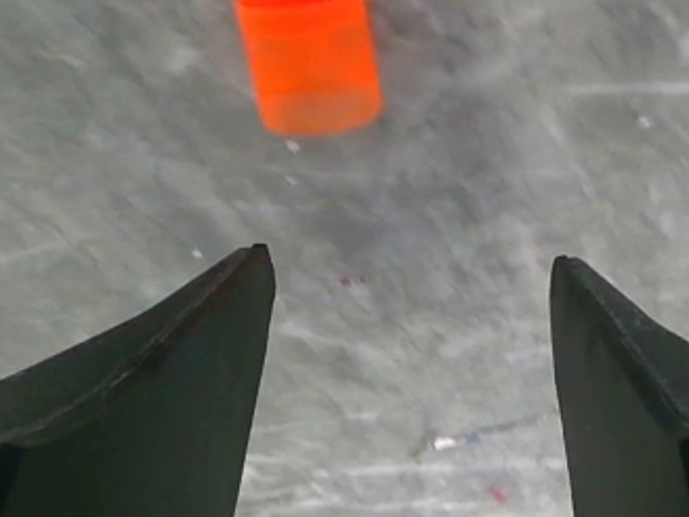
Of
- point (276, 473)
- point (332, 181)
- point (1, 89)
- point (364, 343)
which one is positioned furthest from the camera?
point (276, 473)

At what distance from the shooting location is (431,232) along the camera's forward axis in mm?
226

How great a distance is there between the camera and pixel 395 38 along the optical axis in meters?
0.18

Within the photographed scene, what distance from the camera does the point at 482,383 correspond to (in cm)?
28.0

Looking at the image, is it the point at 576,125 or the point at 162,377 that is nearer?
the point at 162,377

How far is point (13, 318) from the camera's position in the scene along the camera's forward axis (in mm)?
239

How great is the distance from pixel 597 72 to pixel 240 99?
8.5 cm

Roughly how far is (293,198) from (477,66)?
0.06 metres

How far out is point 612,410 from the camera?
0.311ft

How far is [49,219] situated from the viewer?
21.4cm

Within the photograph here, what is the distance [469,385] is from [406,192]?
0.303 feet

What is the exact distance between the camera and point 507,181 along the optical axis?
214mm

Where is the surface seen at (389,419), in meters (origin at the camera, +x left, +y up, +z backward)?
(-0.016, -0.055, -0.290)

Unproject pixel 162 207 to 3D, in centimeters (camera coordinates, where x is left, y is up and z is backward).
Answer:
(4.5, 1.3, -21.3)

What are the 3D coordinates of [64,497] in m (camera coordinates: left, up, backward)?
(0.024, -0.020, -0.076)

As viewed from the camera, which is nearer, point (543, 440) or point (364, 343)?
point (364, 343)

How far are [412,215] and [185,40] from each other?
7.6cm

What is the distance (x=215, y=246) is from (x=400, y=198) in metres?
0.05

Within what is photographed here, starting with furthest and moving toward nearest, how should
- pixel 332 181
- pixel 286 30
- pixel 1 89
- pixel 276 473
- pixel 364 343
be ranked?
pixel 276 473 > pixel 364 343 > pixel 332 181 > pixel 1 89 > pixel 286 30

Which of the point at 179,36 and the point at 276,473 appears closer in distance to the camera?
the point at 179,36

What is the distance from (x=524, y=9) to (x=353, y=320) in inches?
4.37

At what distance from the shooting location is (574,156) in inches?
8.22

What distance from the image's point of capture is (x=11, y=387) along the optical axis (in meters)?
0.09
